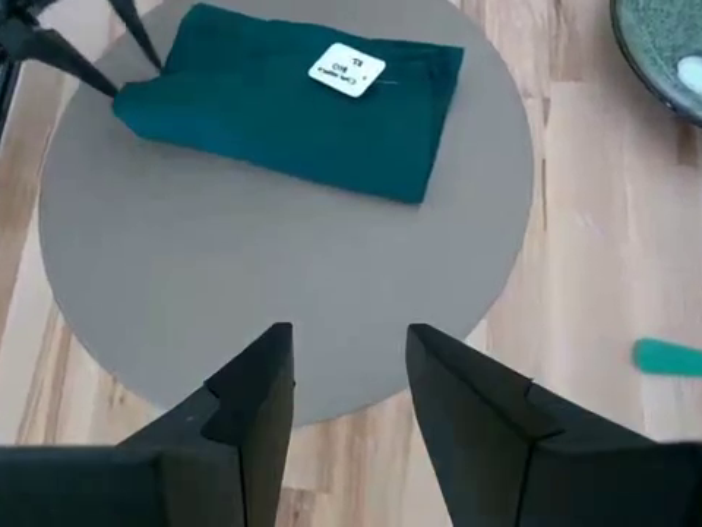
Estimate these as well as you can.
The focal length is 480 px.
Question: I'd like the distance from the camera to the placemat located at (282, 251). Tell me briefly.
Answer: 13.3 inches.

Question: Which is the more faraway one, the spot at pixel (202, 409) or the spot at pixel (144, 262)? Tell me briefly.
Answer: The spot at pixel (144, 262).

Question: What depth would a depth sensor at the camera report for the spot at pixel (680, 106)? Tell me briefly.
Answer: The spot at pixel (680, 106) sits about 12.4 inches away.

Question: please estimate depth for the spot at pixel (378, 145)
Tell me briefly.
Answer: Roughly 13.2 inches from the viewpoint.

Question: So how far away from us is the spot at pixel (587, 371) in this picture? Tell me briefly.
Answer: 11.8 inches.

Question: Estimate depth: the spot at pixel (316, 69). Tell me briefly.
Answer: I'd estimate 13.9 inches.

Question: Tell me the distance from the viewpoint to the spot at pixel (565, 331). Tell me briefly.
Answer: It's roughly 12.1 inches from the lens.

